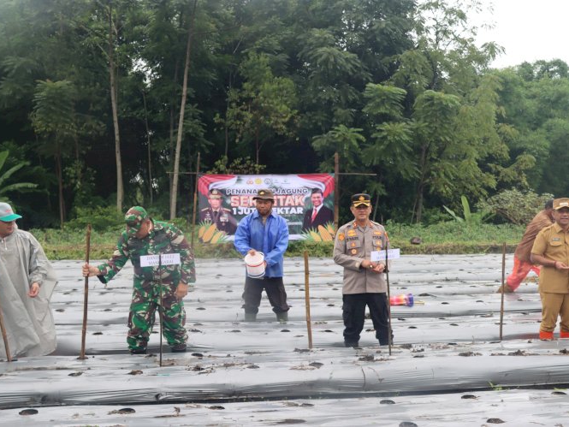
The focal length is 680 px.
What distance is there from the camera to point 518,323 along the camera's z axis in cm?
549

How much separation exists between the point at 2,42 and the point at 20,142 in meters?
2.80

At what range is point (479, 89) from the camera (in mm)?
17428

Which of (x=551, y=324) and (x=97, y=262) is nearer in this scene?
(x=551, y=324)

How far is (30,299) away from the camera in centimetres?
462

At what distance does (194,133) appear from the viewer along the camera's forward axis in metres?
16.9

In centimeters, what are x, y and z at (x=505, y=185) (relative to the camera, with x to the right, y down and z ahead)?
(668, -85, 2049)

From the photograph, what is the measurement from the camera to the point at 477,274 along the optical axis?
8.35 m

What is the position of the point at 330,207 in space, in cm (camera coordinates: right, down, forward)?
(81, -11, 1194)

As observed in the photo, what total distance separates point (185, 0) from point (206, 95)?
9.47 ft

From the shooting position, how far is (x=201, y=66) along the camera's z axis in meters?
17.0

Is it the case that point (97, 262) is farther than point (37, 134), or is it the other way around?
point (37, 134)

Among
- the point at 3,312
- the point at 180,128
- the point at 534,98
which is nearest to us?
the point at 3,312

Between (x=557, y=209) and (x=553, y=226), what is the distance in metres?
0.19

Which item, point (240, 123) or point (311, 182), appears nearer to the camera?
point (311, 182)

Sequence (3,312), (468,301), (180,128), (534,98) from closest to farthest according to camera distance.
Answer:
(3,312)
(468,301)
(180,128)
(534,98)

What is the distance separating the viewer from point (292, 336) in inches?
200

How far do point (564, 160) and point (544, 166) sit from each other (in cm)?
102

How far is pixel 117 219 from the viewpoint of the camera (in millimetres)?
15648

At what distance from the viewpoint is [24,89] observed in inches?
641

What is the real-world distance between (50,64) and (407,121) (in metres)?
8.77

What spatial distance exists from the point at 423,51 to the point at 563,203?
13.3 metres

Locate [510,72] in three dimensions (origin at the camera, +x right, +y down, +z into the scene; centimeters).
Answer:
(737, -461, 2208)
